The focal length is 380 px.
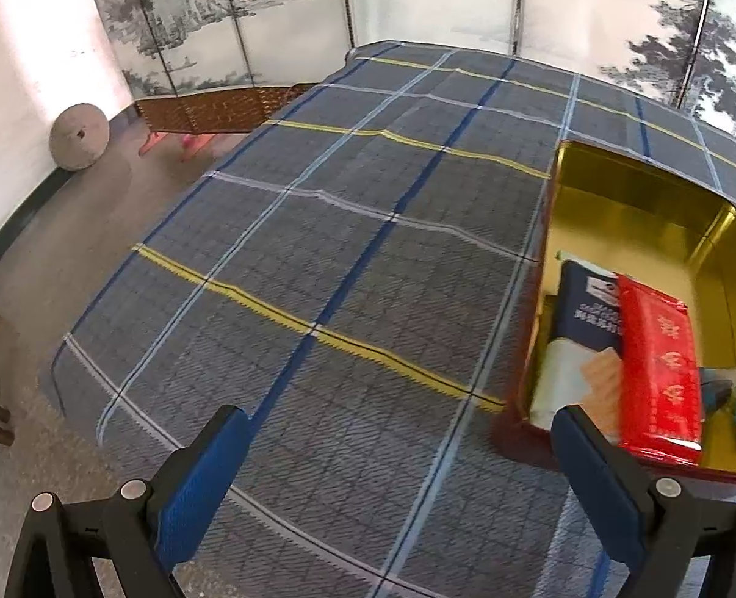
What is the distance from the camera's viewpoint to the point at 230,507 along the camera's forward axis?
17.3cm

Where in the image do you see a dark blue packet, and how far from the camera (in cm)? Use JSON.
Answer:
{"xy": [585, 308], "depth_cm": 17.7}

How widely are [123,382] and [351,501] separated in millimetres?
182

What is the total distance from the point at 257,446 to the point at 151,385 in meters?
0.095

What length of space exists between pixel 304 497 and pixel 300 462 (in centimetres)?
2.0

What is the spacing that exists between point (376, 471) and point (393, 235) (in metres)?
0.166

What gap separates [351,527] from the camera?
163mm

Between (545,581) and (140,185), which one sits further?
(140,185)

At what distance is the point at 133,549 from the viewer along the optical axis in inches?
1.87

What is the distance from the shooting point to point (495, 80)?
1.422 feet

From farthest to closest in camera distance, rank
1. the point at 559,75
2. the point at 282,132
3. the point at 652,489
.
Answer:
1. the point at 559,75
2. the point at 282,132
3. the point at 652,489

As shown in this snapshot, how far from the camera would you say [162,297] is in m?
0.269

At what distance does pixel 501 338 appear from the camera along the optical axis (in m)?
0.215

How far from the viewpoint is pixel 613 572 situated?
0.124 m

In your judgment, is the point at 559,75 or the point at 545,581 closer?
the point at 545,581

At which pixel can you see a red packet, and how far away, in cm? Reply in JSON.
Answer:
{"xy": [658, 368], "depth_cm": 14.1}

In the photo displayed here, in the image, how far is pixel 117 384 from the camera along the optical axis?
0.225 m

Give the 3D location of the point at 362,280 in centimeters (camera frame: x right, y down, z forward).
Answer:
(-0.4, -1.2, 25.3)

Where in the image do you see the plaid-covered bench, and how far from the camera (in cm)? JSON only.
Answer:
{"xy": [342, 265], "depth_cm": 26.4}

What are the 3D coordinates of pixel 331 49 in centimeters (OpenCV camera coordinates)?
(-13.8, -82.8, 104.9)
